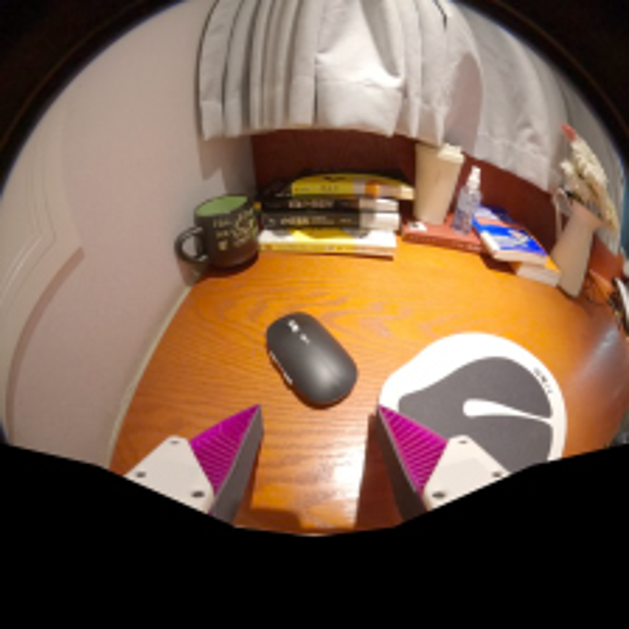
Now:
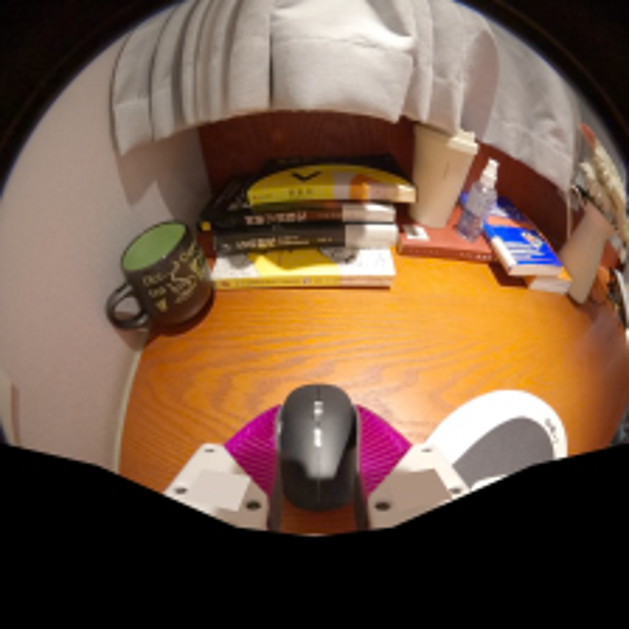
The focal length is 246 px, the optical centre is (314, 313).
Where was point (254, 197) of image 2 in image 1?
[295, 189]
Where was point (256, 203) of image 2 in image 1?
[297, 193]
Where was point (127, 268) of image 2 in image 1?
[201, 214]
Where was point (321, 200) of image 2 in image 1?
[344, 194]
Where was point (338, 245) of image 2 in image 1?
[355, 226]
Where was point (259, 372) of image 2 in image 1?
[289, 299]
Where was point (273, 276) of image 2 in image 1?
[305, 242]
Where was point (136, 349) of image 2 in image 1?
[187, 284]
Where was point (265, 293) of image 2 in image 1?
[298, 256]
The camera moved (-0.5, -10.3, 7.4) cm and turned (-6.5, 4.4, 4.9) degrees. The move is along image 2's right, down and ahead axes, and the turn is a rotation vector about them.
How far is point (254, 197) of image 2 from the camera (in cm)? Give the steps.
Match in image 1: (295, 189)
Lens distortion: too large to triangulate
Depth by eye ≈ 27.0 cm
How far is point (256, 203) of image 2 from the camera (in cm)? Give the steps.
Match in image 1: (297, 193)
Lens distortion: too large to triangulate
Depth by eye ≈ 27.4 cm
